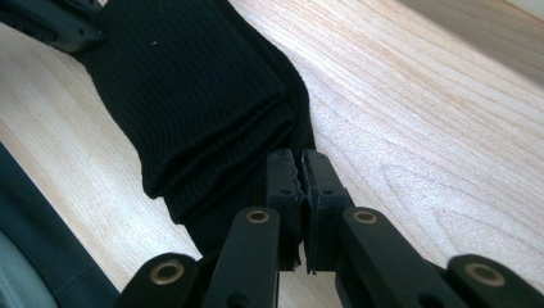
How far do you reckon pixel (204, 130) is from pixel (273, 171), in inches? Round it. Around 2 in
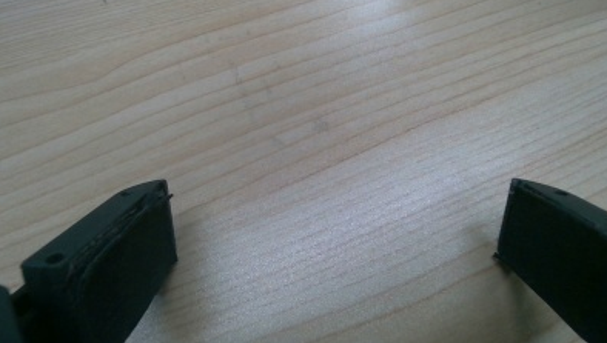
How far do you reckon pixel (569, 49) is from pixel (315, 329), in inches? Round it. Around 6 in
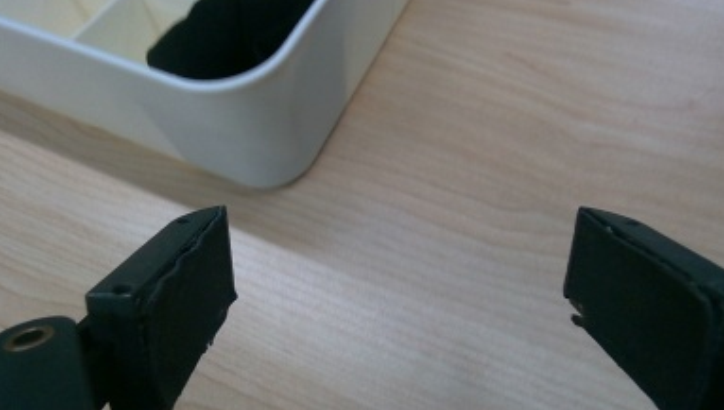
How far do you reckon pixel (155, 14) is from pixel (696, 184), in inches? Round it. Around 11 in
